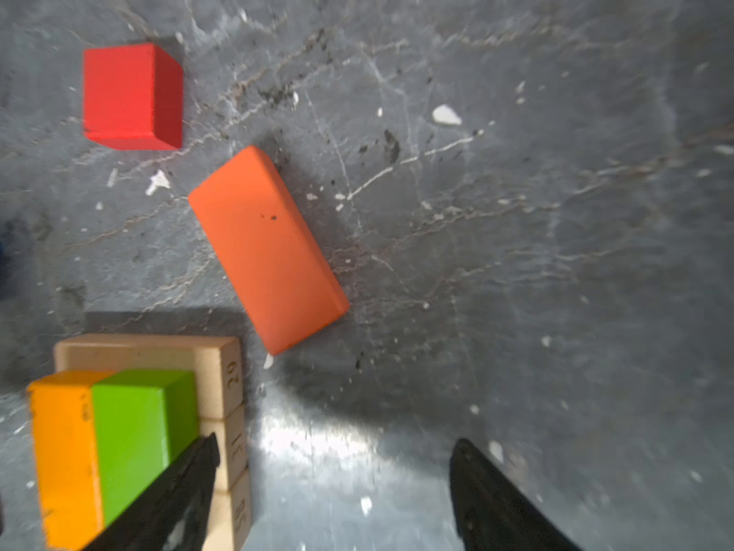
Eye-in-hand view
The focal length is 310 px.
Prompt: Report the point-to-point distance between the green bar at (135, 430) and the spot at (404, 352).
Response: 9.2 cm

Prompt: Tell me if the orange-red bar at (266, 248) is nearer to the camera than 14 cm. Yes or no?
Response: yes

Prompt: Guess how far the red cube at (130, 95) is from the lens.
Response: 9.8 cm

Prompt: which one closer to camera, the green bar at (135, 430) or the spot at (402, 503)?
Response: the green bar at (135, 430)

